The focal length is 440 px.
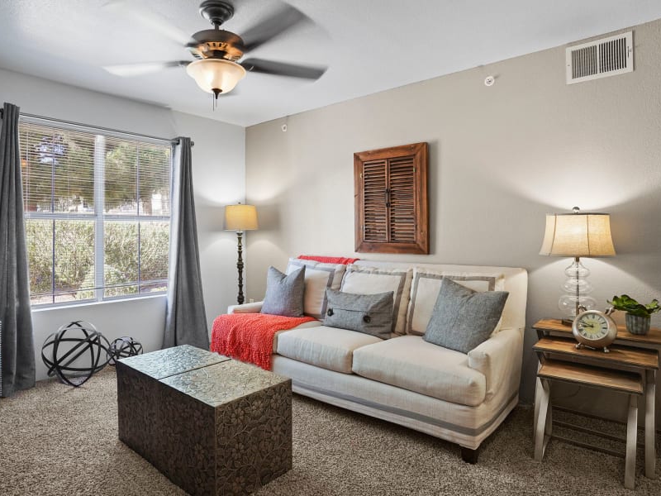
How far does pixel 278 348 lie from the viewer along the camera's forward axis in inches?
129

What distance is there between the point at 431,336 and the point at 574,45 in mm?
2161

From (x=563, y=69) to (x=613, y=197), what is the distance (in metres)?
0.93

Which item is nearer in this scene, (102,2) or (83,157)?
(102,2)

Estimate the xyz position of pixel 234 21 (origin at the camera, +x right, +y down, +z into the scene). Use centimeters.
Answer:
(-58, -137, 263)

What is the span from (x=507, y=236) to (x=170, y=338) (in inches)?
127

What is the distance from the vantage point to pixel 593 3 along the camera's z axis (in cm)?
257

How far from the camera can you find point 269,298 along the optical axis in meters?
3.89

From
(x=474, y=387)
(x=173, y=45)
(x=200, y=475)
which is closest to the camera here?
(x=200, y=475)

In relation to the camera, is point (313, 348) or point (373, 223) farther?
point (373, 223)

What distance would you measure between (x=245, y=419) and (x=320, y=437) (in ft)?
2.61

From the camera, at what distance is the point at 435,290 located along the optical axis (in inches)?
127

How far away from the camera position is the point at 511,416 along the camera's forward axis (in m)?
3.03

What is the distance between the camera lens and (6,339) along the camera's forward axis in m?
3.22

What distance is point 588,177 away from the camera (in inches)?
120

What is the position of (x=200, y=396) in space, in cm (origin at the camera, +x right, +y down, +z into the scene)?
(-61, 69, 202)

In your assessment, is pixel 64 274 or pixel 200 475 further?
pixel 64 274

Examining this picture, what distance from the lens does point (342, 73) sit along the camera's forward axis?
3.54m

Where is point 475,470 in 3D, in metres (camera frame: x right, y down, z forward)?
(0.75, 1.15, 2.33)

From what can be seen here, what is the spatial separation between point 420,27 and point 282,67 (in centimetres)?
94

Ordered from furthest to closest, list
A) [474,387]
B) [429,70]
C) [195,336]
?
[195,336], [429,70], [474,387]

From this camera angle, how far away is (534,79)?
323 cm

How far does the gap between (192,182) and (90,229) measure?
45.1 inches
